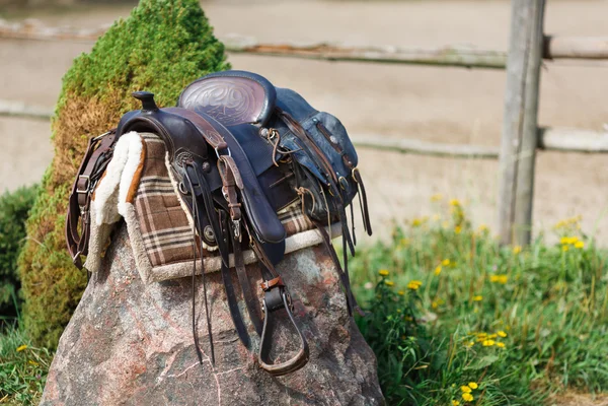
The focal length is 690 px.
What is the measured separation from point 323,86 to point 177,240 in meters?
9.87

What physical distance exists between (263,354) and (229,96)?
0.87m

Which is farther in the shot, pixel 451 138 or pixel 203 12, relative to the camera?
pixel 451 138

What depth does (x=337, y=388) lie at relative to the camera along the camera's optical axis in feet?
7.19

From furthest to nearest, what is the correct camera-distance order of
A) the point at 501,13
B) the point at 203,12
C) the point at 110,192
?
the point at 501,13, the point at 203,12, the point at 110,192

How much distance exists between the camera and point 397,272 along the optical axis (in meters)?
4.16

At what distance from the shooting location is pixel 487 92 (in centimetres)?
1144

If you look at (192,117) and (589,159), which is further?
(589,159)

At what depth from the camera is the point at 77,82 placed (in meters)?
2.79

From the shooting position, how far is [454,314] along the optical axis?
370 centimetres

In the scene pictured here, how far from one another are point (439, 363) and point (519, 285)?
1.26 meters

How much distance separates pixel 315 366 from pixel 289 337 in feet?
0.43

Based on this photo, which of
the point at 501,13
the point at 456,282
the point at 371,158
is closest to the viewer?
the point at 456,282

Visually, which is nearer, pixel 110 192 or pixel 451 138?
pixel 110 192

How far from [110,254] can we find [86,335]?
264mm

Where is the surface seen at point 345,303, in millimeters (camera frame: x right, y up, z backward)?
(138, -338, -2322)

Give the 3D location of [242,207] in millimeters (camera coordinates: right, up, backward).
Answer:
(-182, -14, -2059)

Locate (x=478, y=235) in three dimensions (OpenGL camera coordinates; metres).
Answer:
(1.07, -0.20, -4.25)

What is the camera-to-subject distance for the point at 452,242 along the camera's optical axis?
4.29 meters

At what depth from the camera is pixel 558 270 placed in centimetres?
387

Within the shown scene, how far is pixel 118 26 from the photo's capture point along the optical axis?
2.81m

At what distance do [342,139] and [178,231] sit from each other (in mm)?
708

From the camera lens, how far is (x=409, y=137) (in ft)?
27.9
